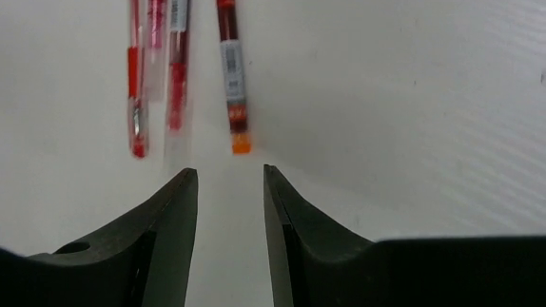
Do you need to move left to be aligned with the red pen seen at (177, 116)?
yes

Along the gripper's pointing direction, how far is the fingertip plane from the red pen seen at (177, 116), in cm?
~6.2 centimetres

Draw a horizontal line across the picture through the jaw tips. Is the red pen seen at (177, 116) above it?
yes

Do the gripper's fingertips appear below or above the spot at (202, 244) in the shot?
above

